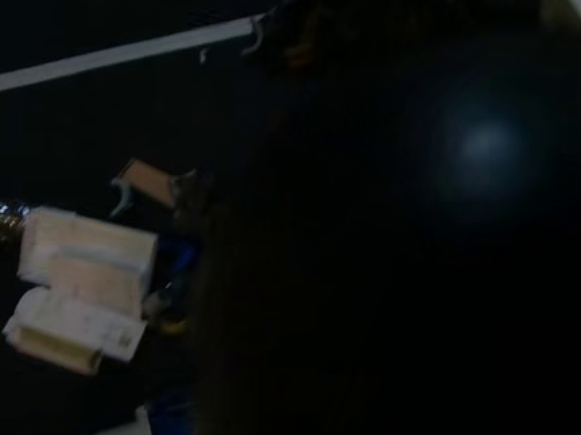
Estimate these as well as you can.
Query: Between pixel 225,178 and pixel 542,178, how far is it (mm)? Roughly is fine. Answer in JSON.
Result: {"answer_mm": 734}
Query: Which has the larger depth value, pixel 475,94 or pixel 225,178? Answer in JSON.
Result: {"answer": "pixel 225,178"}
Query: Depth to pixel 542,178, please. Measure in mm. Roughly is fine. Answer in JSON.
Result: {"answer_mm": 91}
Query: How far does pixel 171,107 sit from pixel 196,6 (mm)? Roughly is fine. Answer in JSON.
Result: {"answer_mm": 204}
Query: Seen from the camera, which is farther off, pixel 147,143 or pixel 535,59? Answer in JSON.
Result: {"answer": "pixel 147,143"}
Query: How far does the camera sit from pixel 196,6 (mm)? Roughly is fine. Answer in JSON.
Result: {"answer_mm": 930}
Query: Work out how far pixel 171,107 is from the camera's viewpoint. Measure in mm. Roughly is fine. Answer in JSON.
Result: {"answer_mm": 863}
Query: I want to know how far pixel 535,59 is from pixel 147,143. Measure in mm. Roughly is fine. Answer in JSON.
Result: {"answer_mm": 795}
